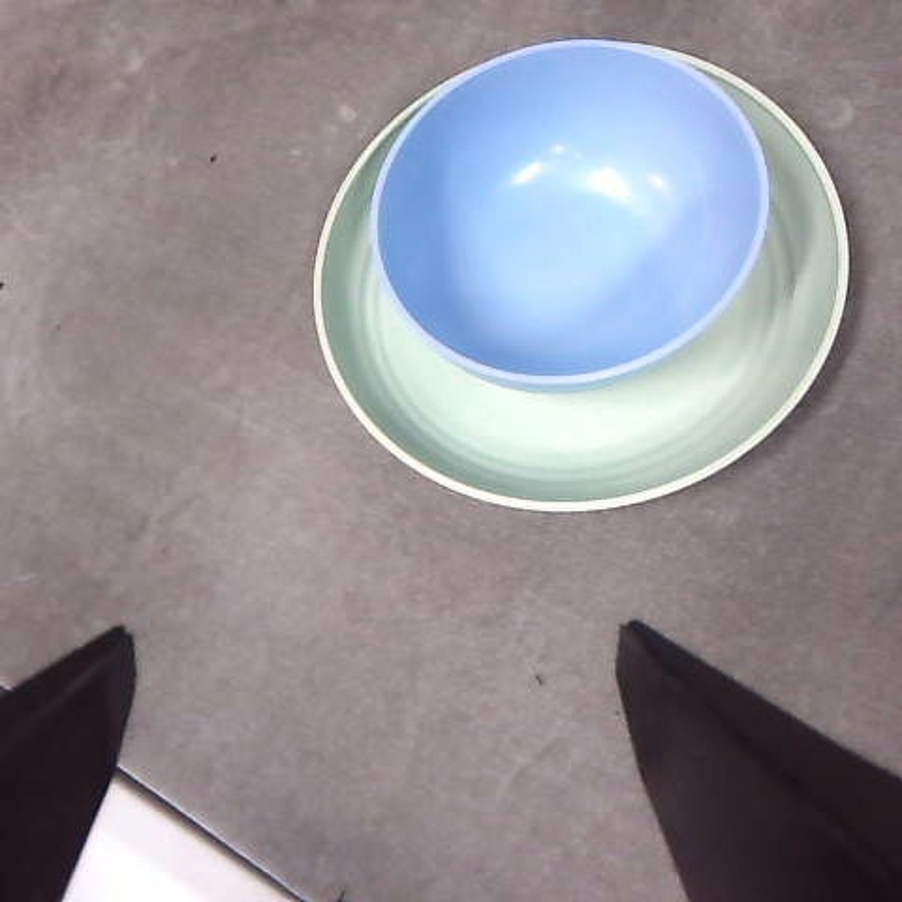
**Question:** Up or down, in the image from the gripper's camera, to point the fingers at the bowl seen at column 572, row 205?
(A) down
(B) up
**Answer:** B

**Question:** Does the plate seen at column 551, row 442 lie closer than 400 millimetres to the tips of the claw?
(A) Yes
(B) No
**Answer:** A

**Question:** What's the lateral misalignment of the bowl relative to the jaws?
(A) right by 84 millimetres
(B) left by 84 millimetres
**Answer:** A

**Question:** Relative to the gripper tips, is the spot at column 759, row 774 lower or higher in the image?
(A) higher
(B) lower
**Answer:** B

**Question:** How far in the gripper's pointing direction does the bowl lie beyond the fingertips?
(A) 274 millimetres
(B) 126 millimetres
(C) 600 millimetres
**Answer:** A

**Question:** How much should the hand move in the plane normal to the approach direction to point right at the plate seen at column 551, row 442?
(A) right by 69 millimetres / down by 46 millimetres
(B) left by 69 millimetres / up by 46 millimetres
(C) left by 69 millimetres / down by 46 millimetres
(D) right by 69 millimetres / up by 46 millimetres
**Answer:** A

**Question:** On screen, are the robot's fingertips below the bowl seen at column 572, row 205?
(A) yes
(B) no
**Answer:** A

